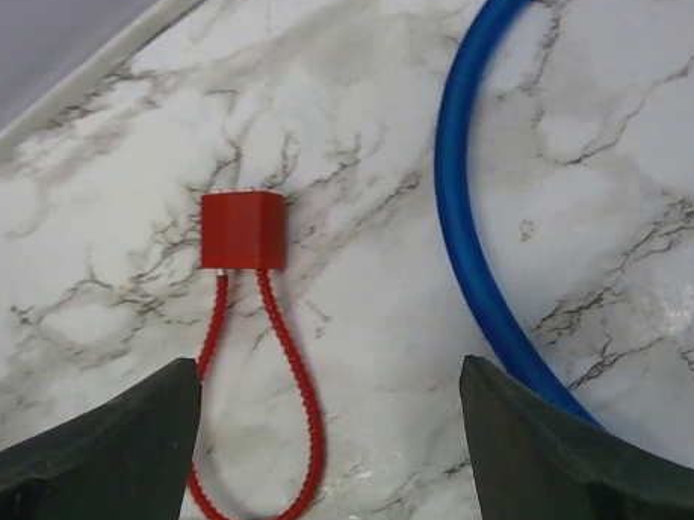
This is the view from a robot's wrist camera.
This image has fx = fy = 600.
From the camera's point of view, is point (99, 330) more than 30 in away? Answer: no
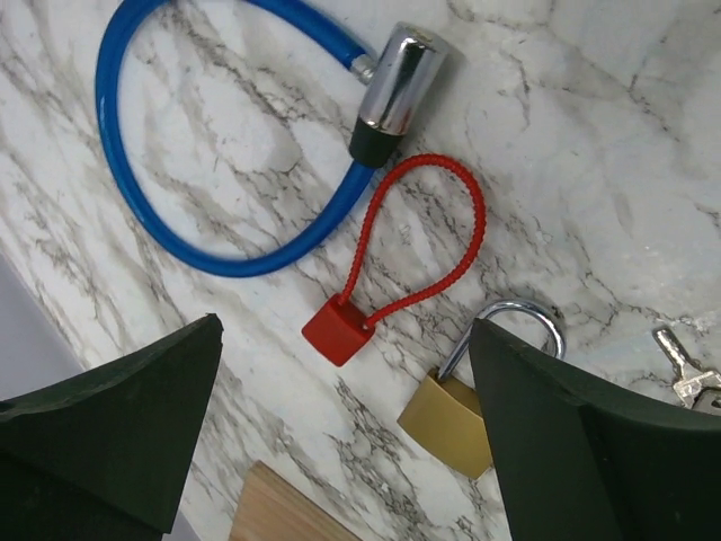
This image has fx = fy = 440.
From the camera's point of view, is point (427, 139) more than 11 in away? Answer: no
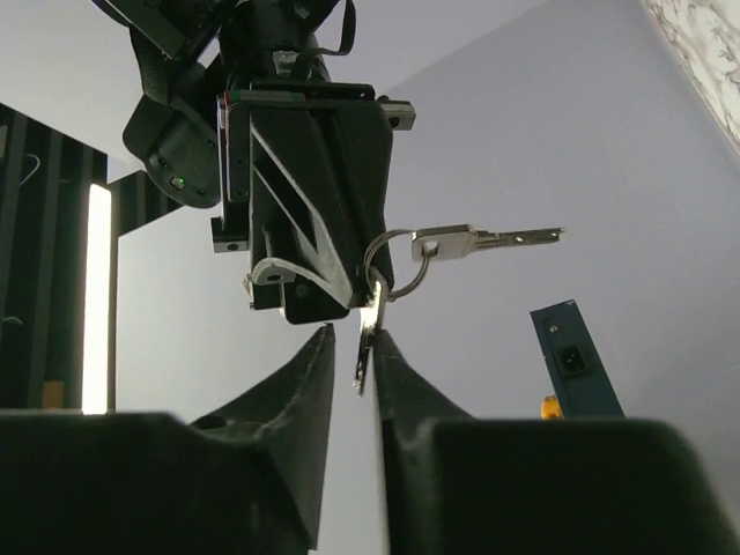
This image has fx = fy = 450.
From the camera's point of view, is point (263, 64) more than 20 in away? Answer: no
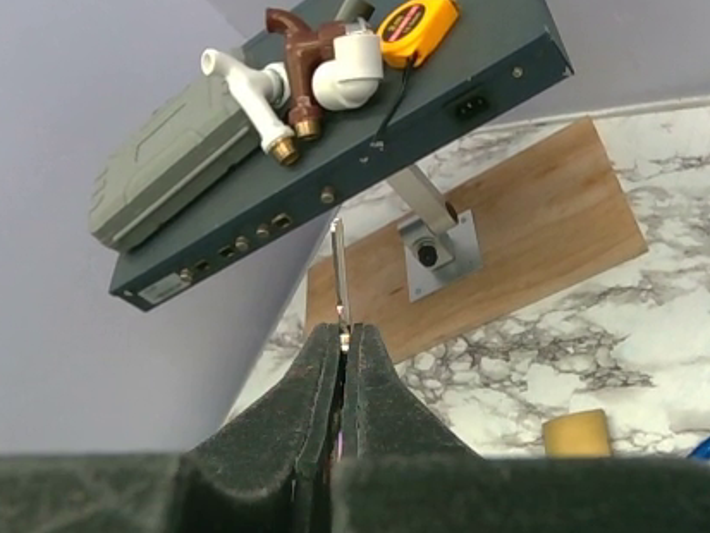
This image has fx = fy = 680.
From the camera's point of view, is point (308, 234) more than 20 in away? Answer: yes
